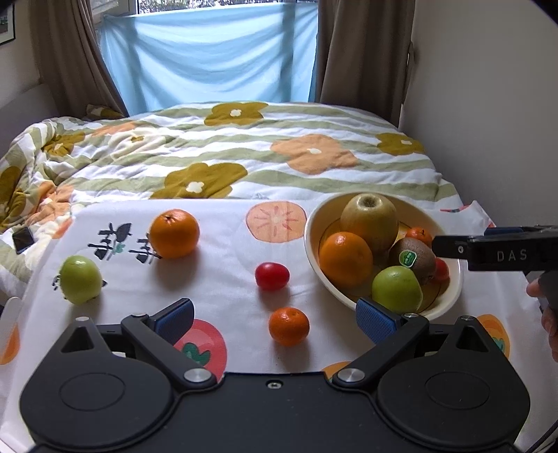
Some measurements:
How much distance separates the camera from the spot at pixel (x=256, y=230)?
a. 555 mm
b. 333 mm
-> b
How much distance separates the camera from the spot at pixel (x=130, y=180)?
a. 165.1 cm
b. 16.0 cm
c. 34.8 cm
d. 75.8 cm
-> d
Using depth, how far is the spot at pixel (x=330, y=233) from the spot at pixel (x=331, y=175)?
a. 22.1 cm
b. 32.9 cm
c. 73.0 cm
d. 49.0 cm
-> d
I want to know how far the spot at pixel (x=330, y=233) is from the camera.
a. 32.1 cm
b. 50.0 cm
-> a
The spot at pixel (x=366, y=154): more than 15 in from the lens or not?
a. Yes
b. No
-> a
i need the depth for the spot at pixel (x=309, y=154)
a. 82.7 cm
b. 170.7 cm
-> a
